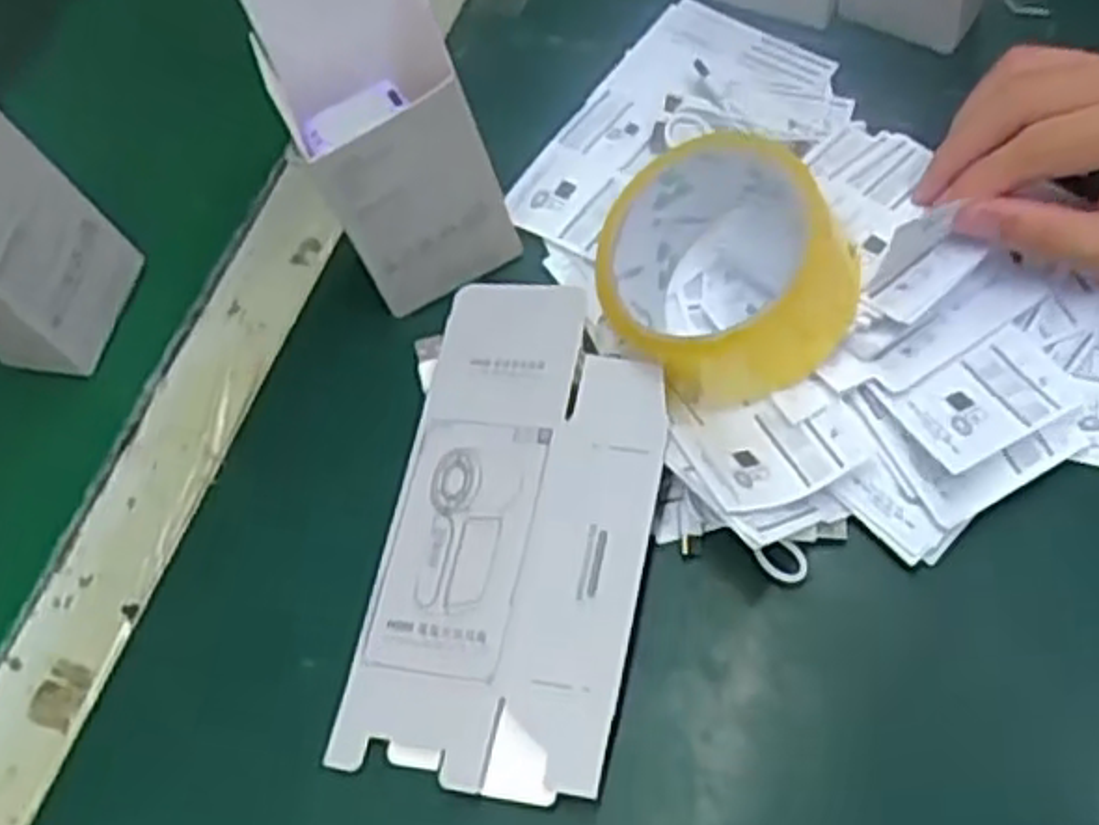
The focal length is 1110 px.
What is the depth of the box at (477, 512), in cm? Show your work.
Edges: (569, 287), (457, 793)
Real size ≈ 19.3 cm
Size in pixels = √((569 - 457)² + (793 - 287)²) = 518 px
Depth = focal length · real size / size in pixels = 1110 · 19.3 / 518 = 41.4 cm
